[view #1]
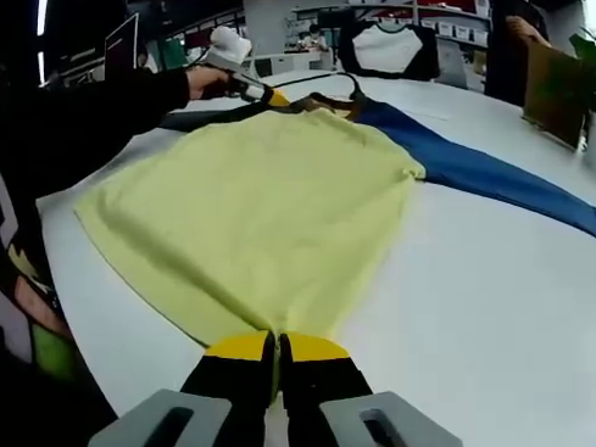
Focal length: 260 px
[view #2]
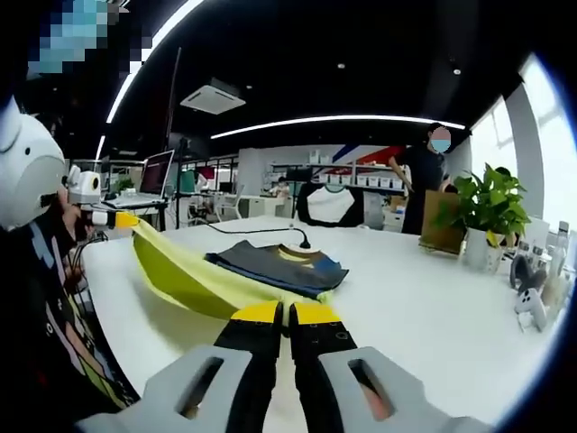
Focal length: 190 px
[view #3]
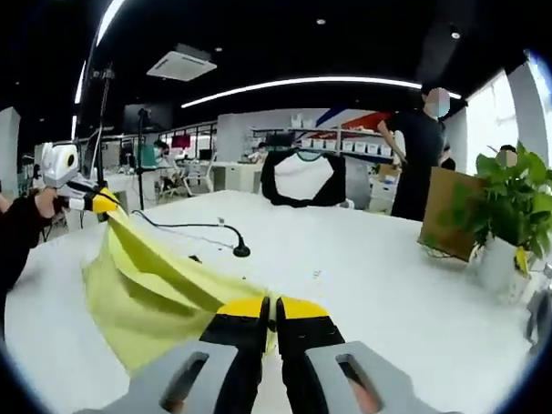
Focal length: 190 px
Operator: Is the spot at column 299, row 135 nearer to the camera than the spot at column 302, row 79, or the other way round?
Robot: The spot at column 302, row 79.
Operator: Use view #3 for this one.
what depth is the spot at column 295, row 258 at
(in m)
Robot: Around 0.409 metres.
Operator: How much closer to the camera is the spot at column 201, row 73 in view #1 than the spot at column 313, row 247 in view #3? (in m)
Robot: 0.098 metres.
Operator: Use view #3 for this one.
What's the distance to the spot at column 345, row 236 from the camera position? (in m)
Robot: Around 0.542 metres.
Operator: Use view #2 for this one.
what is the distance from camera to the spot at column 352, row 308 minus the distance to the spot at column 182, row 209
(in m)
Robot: Around -1.872 metres.
